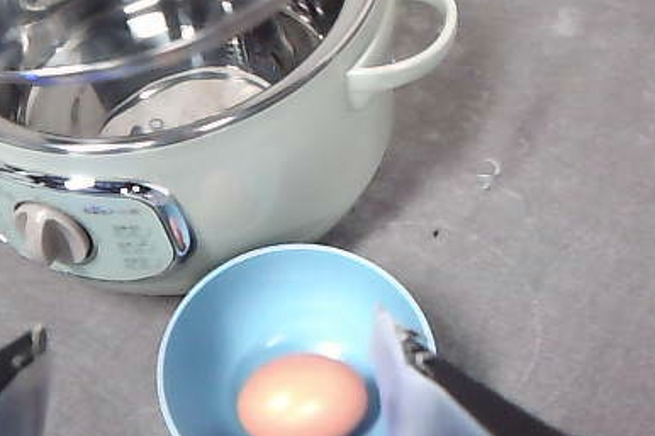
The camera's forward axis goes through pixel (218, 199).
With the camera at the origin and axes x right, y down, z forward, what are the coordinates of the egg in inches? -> (1.5, 3.5, 13.2)
